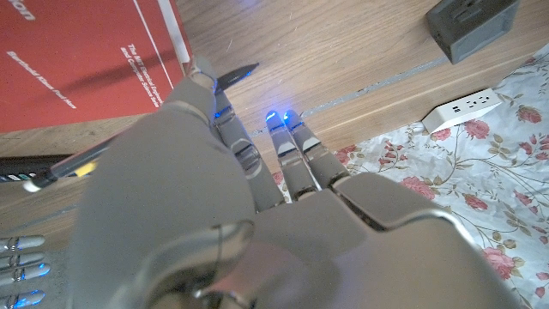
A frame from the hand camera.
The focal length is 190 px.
Along the viewing direction, how far away is the surface at (72, 152)?
Answer:
0.280 meters
Along the viewing direction, how far away is the surface at (449, 174)?
Answer:
0.490 meters
Along the viewing direction, how far away is the surface at (360, 27)?
Answer:
0.229 meters
Along the viewing direction, how far away is the surface at (55, 52)?
Answer:
0.134 meters
Along the viewing direction, how far away is the surface at (408, 44)?
Answer:
0.275 meters
Along the viewing direction, how far away is the surface at (289, 127)?
Answer:
0.154 meters
Is the surface at (433, 21) more than 0.1 meters from where the picture was taken? Return a boolean.
Answer:
true
